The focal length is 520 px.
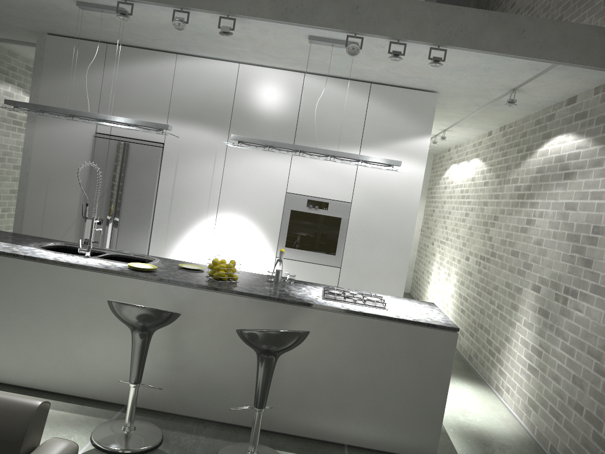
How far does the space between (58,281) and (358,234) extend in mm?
2964

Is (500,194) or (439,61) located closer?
(439,61)

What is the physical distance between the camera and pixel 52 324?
3.79 meters

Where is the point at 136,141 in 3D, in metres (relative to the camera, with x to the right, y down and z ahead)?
(-1.76, -0.91, 5.57)

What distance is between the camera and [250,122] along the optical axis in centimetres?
554

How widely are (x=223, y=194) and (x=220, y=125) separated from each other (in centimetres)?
73

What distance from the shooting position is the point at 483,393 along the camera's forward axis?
17.7 feet

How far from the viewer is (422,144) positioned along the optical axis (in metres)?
5.46

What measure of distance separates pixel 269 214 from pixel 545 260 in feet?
8.94

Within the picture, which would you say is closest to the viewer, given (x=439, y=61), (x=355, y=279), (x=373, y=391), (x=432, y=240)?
(x=373, y=391)

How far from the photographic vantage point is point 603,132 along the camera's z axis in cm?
412

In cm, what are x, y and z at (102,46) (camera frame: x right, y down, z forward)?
(-213, -192, 558)

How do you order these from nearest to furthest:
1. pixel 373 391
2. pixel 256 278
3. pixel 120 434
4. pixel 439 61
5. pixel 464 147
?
pixel 120 434, pixel 373 391, pixel 439 61, pixel 256 278, pixel 464 147

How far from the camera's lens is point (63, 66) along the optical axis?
5.61m

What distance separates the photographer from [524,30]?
154 inches

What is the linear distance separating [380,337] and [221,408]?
1248 mm

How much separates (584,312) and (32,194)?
17.9 ft

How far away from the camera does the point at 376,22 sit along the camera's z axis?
396 cm

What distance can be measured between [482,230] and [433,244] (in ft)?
9.35

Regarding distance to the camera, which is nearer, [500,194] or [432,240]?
[500,194]

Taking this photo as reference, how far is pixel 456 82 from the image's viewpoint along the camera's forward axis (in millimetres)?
4957

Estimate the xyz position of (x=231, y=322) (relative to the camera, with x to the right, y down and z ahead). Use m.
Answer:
(-0.51, 0.68, 3.73)

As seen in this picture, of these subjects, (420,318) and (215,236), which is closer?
(420,318)
